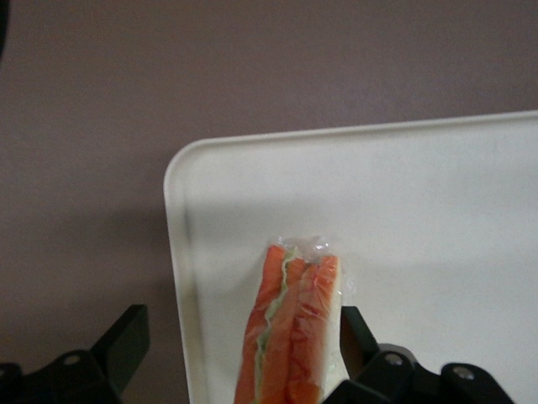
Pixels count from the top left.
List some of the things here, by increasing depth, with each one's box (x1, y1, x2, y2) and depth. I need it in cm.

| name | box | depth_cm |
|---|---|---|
| wrapped sandwich | [234, 245, 340, 404] | 16.2 |
| white tray | [164, 111, 538, 404] | 23.3 |

